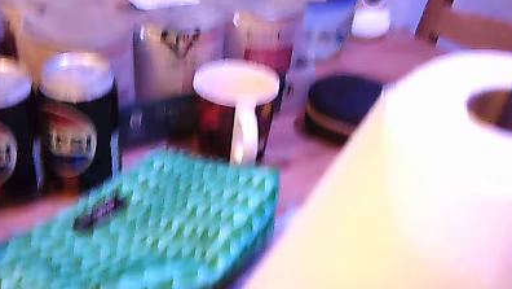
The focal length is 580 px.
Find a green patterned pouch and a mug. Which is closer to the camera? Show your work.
Green patterned pouch: at (167, 244), depth ~ 44.4 cm
Mug: at (235, 91), depth ~ 54.3 cm
Compare the depths: 44.4 < 54.3
Answer: green patterned pouch
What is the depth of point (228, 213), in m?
0.443
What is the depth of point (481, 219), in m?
0.210
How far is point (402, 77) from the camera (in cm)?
77.4
